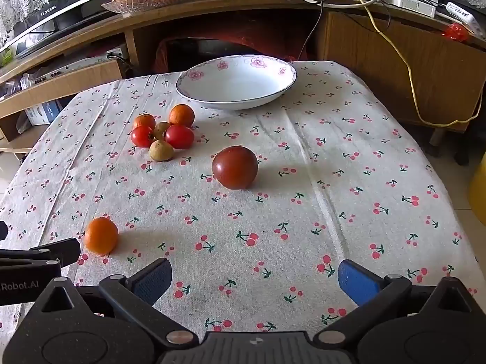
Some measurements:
<question>Camera stays still; the wooden TV stand at column 443, row 75 moves. Right or left to be horizontally centred?</question>
<answer>Left</answer>
<question>does moving the large dark red tomato at column 235, row 167 to the white bowl at column 236, row 81 mean bringing it closer to the camera or farther from the camera?</question>
<answer>Farther</answer>
<question>Along the camera's depth axis, is the wooden TV stand at column 443, row 75 farther or closer than the large dark red tomato at column 235, row 167?</question>
<answer>Farther</answer>
<question>In the image, to move the large dark red tomato at column 235, row 167 to the wooden TV stand at column 443, row 75, is the direction down or up?</question>
<answer>Up</answer>
<question>relative to the large dark red tomato at column 235, row 167, is the wooden TV stand at column 443, row 75 left or right in the picture?</question>
<answer>Right</answer>
<question>is a 8 cm opening between the fingers too small for the large dark red tomato at column 235, row 167?</question>
<answer>No</answer>
